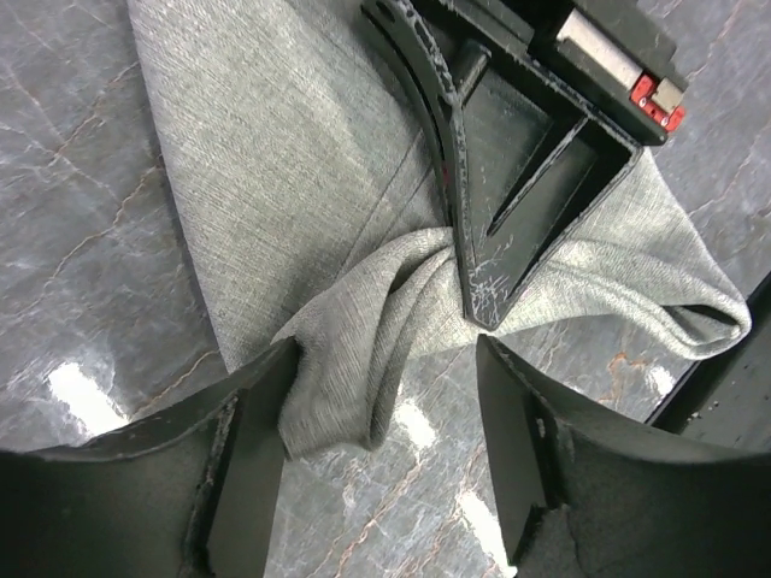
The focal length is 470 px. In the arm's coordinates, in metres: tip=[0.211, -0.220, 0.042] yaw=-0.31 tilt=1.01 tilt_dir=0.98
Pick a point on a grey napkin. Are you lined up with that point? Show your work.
Grey napkin: at (295, 155)
Where the gripper would land, going straight down: (380, 349)
Offset right in the picture ≈ -0.023 m
Offset up in the picture ≈ 0.069 m
Picture right, in the arm's axes = (cos(yaw), sin(yaw)) = (cos(-0.31), sin(-0.31)) = (0.952, -0.305)
Picture up, in the arm's axes = (-sin(yaw), cos(yaw)) = (0.305, 0.952)
Move = offset right × picture right + offset up × picture up = -0.023 × (0.952, -0.305) + 0.069 × (0.305, 0.952) = (-0.001, 0.073) m
New position = tip + move = (0.211, -0.220) + (-0.001, 0.073) = (0.210, -0.147) m
Distance to move = √((-0.001)² + 0.073²) = 0.073 m
Lined up (within 0.02 m)? 0.073 ≥ 0.02, so no
